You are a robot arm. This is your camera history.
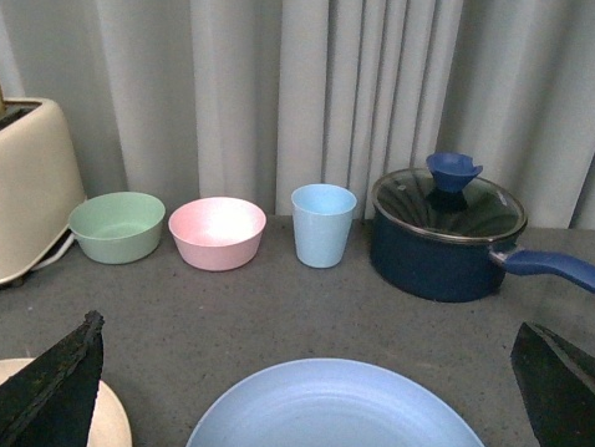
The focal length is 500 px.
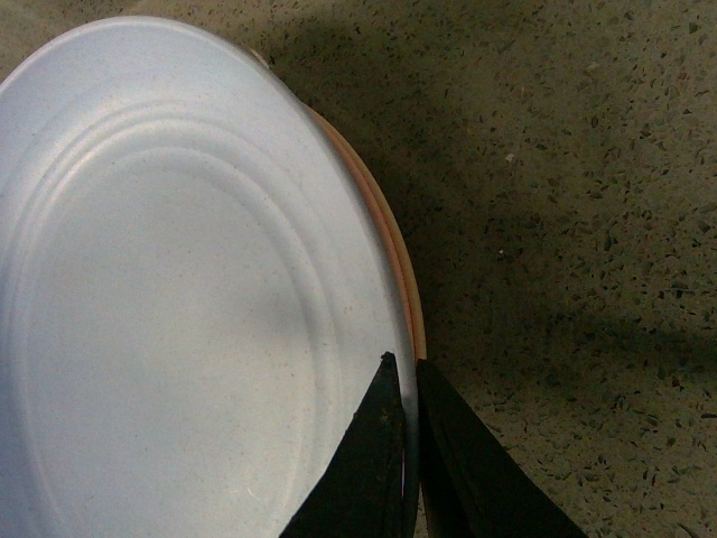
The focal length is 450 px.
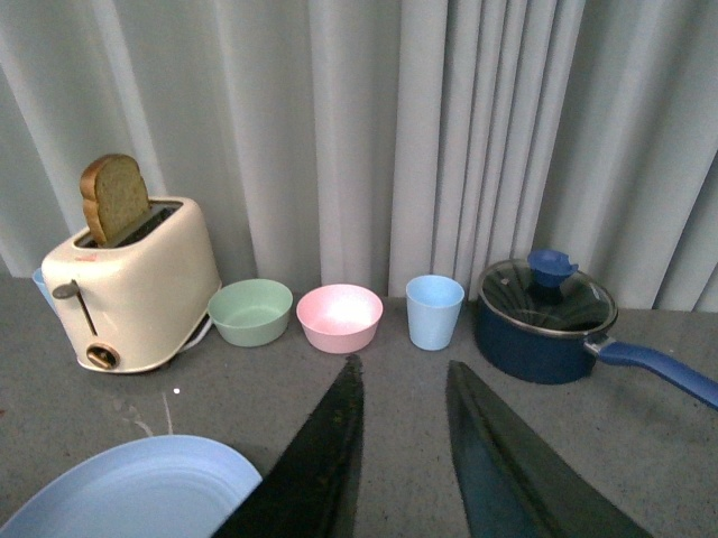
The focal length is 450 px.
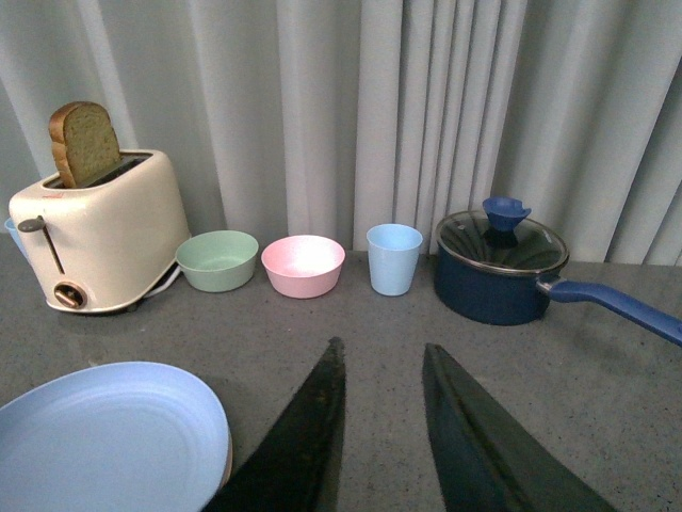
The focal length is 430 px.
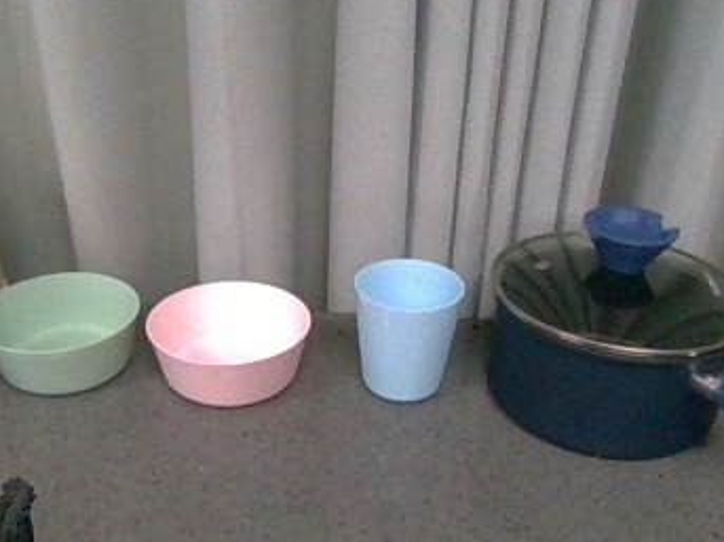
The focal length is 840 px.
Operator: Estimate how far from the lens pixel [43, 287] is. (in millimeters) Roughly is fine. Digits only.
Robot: 647
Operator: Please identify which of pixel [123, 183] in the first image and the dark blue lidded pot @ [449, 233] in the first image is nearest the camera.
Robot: dark blue lidded pot @ [449, 233] in the first image
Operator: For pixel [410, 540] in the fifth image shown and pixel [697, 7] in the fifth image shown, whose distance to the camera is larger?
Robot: pixel [697, 7] in the fifth image shown
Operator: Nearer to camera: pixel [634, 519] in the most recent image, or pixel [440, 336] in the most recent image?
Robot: pixel [634, 519] in the most recent image
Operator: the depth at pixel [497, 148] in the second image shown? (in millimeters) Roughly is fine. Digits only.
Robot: 149
